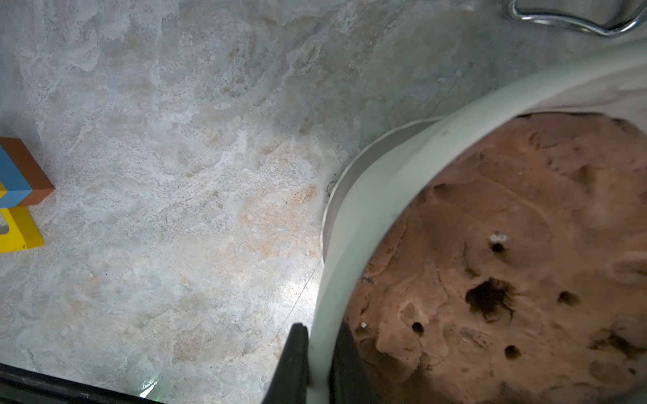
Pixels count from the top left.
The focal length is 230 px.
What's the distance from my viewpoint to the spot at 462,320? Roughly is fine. Roughly 0.11m.
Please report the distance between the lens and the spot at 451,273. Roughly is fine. 0.11m from the camera.
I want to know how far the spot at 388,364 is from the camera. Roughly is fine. Maybe 0.11m.
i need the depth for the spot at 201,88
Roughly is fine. Roughly 0.23m from the viewpoint.
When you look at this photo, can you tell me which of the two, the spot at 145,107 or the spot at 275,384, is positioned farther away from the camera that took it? The spot at 145,107 is the farther one.
